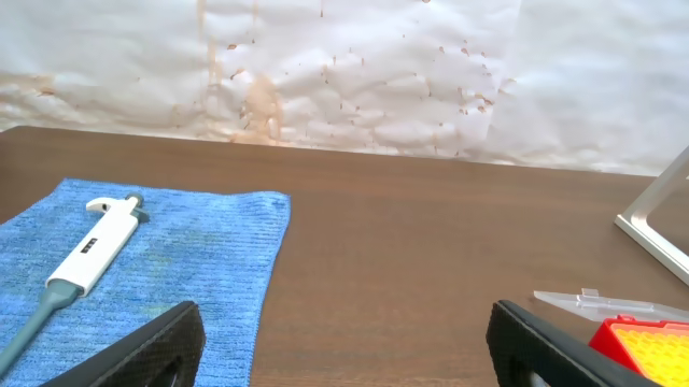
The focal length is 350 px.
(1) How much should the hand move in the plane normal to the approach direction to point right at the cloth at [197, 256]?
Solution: Left 15.5 cm and down 13.8 cm
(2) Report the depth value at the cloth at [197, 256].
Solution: 35.1 cm
